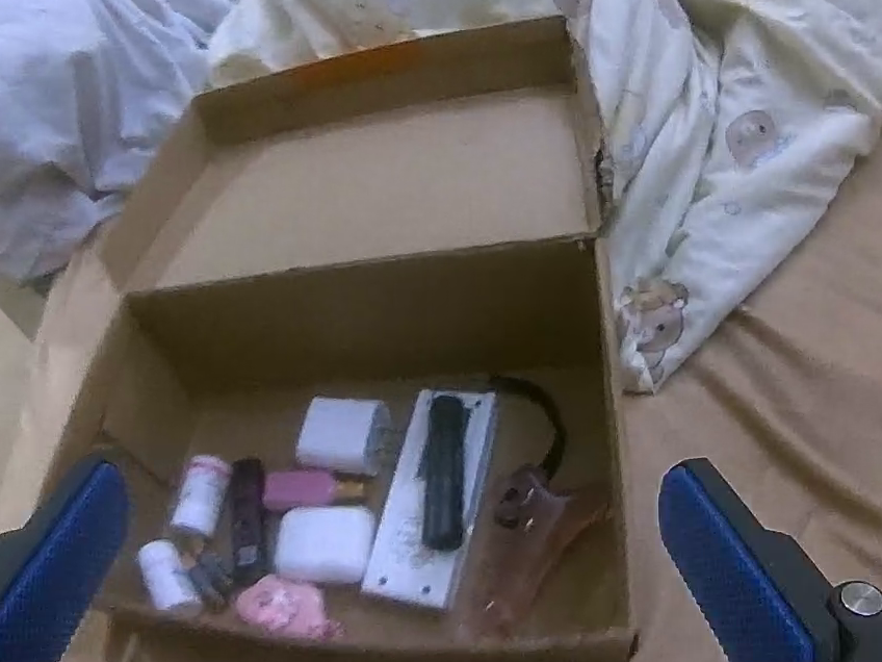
To fit around the white charger, the fingers should spread 4.9 centimetres.
Of the black remote and the white charger, the more distant from the viewpoint is the white charger.
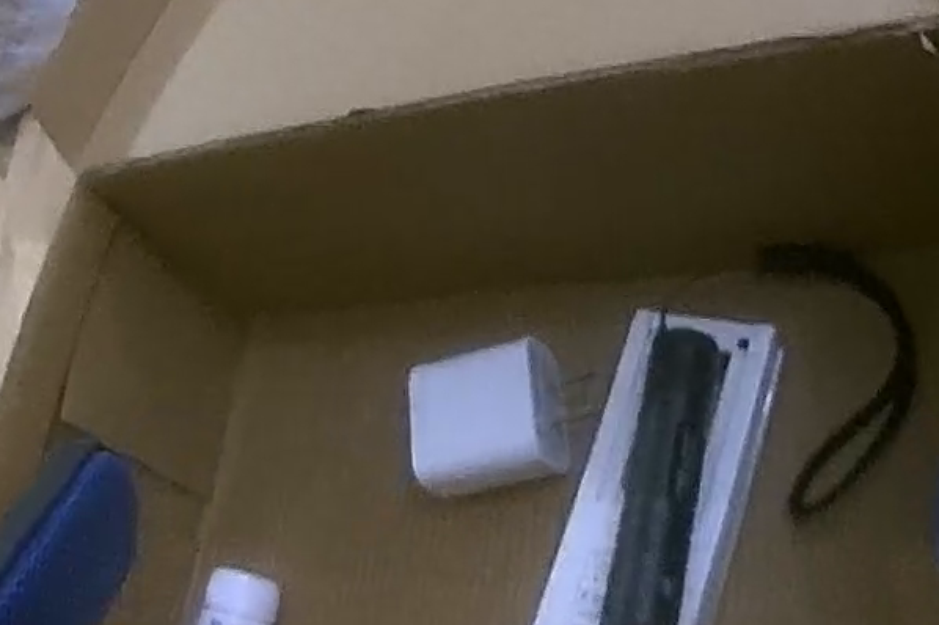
To fit around the white plug charger, the fingers should spread 4.9 centimetres.
Of the white plug charger and the black flashlight, the more distant from the viewpoint is the white plug charger.
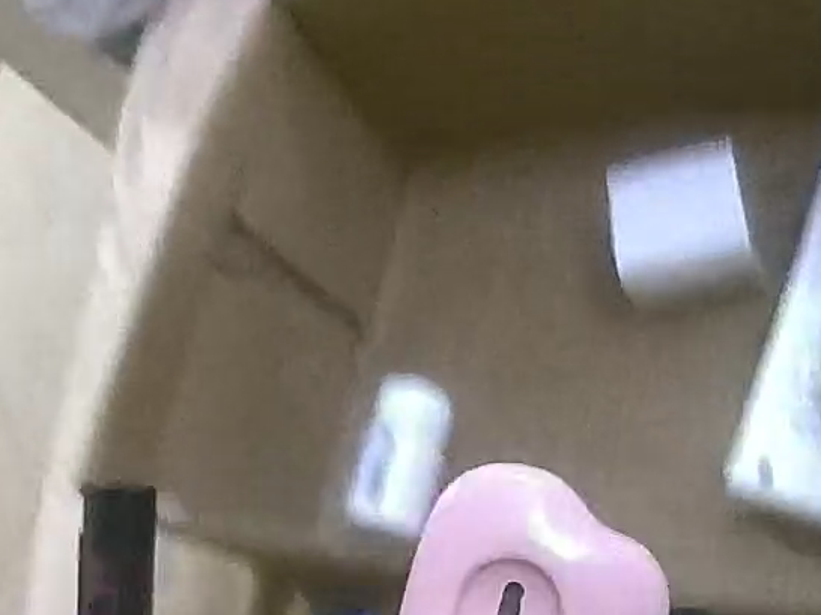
To fit around the white cube, the fingers should spread 4.3 centimetres.
